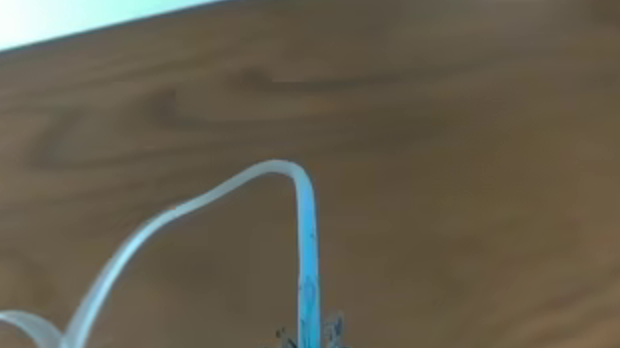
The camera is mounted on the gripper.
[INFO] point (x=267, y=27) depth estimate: 53 cm
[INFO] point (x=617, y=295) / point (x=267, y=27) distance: 34 cm
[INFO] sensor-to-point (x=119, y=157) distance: 48 cm
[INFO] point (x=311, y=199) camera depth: 49 cm
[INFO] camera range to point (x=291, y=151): 50 cm
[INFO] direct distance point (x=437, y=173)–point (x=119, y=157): 24 cm
